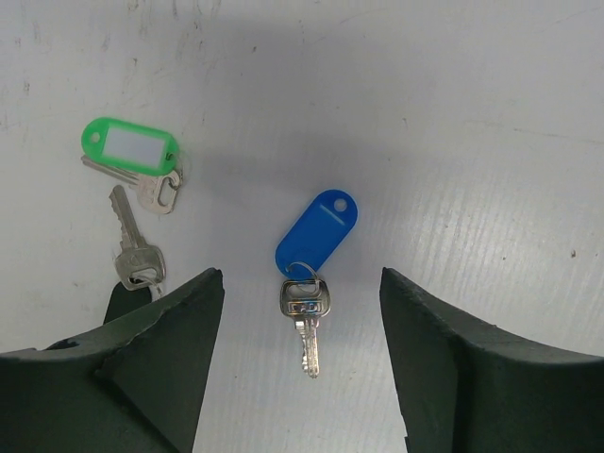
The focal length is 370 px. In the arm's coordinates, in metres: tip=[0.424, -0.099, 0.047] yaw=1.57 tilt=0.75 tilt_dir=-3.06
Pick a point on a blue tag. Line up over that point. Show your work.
Blue tag: pixel (324, 226)
Spot straight below the gripper: (307, 261)
Error right in the picture ≈ 0.007 m
Error up in the picture ≈ 0.016 m
Picture right, in the arm's axes = (cos(yaw), sin(yaw)) = (cos(1.57), sin(1.57)) = (0.001, 1.000)
Picture up, in the arm's axes = (-sin(yaw), cos(yaw)) = (-1.000, 0.001)
Move = error right × picture right + error up × picture up = 0.007 × (0.001, 1.000) + 0.016 × (-1.000, 0.001) = (-0.016, 0.007) m
Target = tip + move = (0.424, -0.099) + (-0.016, 0.007) = (0.408, -0.092) m
Distance to move = √((-0.016)² + 0.007²) = 0.017 m
Lined up before moving (within 0.02 m)? 0.017 < 0.02, so yes
